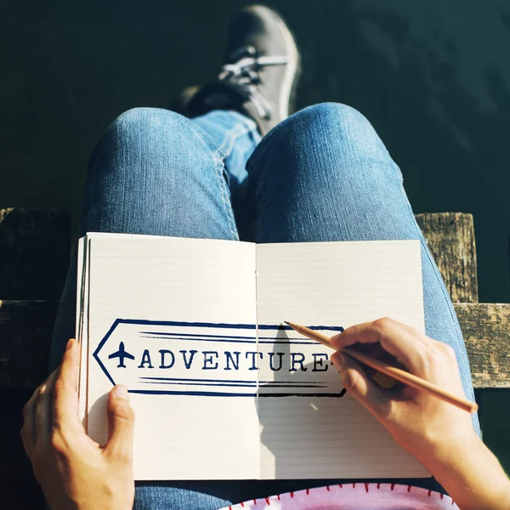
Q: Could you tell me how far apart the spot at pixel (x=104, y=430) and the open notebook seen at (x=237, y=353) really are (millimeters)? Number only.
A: 118
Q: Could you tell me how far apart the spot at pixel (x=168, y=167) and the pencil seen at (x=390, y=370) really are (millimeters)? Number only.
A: 260
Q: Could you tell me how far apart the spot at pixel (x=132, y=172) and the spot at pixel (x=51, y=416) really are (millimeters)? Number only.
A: 216
